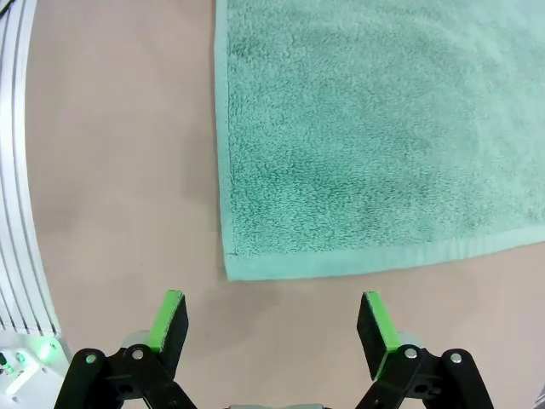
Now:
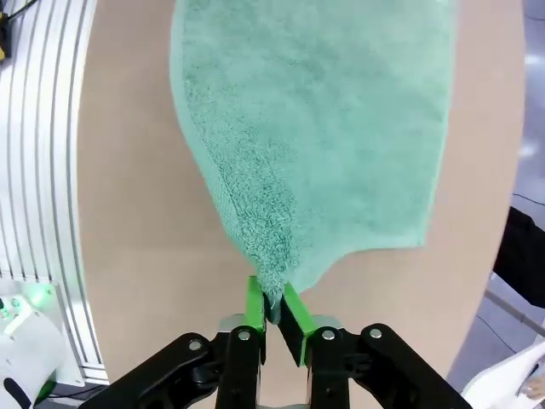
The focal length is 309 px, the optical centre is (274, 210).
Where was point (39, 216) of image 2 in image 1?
[31, 260]
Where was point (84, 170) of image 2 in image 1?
[38, 200]
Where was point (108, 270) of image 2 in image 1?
[91, 336]
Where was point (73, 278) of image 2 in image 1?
hidden
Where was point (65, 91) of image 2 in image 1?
hidden
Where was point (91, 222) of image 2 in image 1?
[57, 273]
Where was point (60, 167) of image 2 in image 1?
hidden
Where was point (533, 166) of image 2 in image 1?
out of view
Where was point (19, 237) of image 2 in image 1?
[14, 284]
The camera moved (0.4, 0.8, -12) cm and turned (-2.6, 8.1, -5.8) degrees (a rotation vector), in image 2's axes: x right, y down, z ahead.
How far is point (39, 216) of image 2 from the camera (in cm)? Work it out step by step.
Same point in image 1: (31, 260)
Lens distortion: too large to triangulate
Depth by eye ≈ 38.2 cm
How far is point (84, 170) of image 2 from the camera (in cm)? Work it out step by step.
Same point in image 1: (38, 200)
Lens distortion: too large to triangulate
Depth by eye ≈ 26.2 cm
